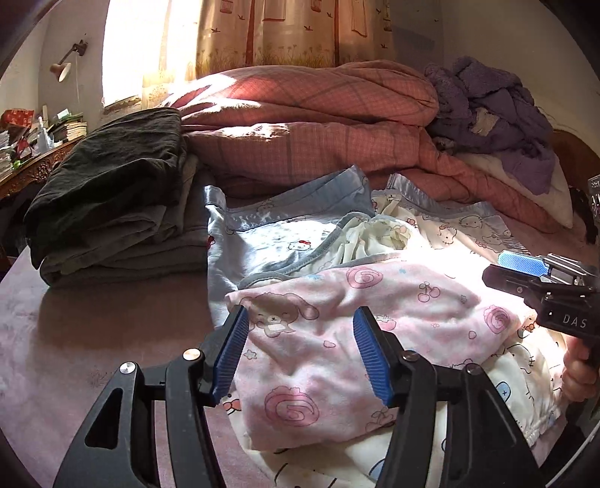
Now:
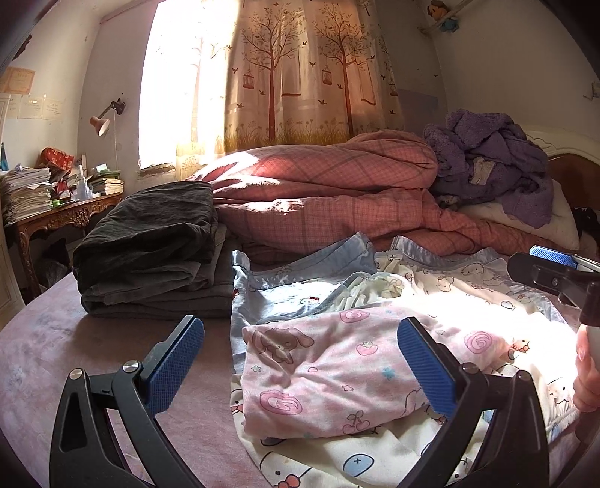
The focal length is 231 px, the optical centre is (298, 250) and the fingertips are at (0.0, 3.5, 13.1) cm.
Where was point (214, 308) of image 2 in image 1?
[185, 261]
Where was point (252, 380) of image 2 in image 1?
[249, 373]
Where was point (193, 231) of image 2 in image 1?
[154, 167]
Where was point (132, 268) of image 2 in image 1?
[87, 226]
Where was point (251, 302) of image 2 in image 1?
[229, 250]
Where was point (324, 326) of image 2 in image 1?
[330, 292]
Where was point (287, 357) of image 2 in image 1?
[287, 334]
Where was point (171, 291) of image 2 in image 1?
[133, 246]
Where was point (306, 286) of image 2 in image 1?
[293, 226]
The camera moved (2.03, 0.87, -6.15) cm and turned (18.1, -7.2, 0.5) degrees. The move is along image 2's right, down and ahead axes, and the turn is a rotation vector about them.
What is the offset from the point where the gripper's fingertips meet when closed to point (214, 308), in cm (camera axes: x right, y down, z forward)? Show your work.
In image 1: (185, 261)
Lens distortion: too large to triangulate
Depth by eye: about 29.4 cm
Right of the camera: about -11.6 cm
Down from the camera: about 7.9 cm
From the fingertips = (right, down, depth) - fingertips = (-11.6, 7.9, 29.4) - (0.0, 3.5, 13.1) = (-11.6, 4.4, 16.3) cm
Would closing now pinch that exact spot? no
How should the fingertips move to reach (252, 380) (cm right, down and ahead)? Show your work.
In image 1: (249, 373)
Lens distortion: significant, but it mostly cancels in the depth
With the camera's turn undone = (249, 373) rotated by (-18.1, 7.2, -0.5) degrees = (272, 486)
Parallax in y = 486 - 380 = 106 px
Pixels from centre = 486 - 250 = 236 px
Depth = (focal length * move down - pixels from centre * move ahead) / parallax = (231 * 0.87 - 236 * (-6.15)) / 106 = (200.97 - (-1451.4)) / 106 = 1652.37 / 106 = 15.6 cm
Right of the camera: about -3.6 cm
Down from the camera: about 10.1 cm
From the fingertips = (right, down, depth) - fingertips = (-3.6, 10.1, 15.6) - (0.0, 3.5, 13.1) = (-3.6, 6.6, 2.5) cm
Would closing now pinch that exact spot? no
